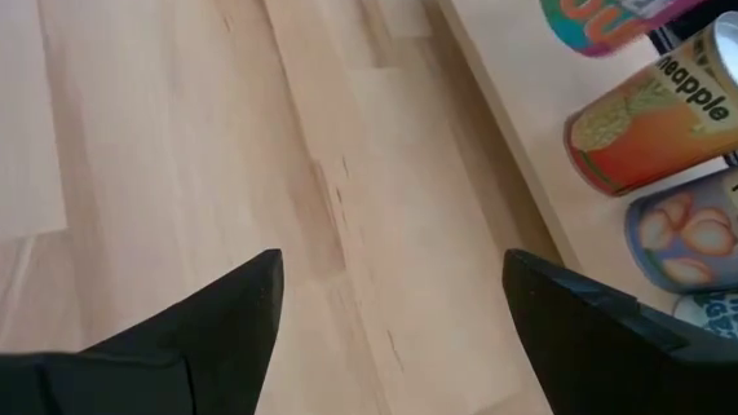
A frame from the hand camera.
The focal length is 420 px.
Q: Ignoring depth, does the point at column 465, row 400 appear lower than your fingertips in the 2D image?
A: Yes
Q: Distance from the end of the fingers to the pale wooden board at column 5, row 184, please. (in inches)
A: 8.8 in
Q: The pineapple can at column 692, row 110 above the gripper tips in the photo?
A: Yes
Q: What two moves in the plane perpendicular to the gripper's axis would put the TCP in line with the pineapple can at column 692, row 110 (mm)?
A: Right 162 mm, up 20 mm
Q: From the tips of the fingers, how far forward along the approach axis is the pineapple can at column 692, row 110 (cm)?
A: 12.2 cm
